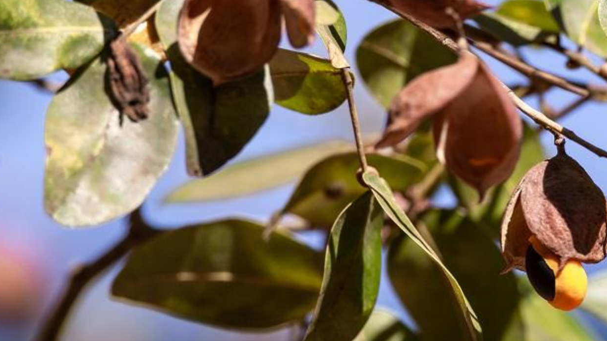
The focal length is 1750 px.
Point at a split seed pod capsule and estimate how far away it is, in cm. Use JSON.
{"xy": [557, 229], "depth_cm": 33.9}
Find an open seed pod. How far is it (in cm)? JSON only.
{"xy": [462, 120], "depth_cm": 31.9}
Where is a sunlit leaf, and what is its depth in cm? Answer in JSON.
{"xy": [224, 275], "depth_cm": 46.0}
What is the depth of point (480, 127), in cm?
31.9
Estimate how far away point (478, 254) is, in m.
0.451
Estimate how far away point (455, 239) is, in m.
0.458
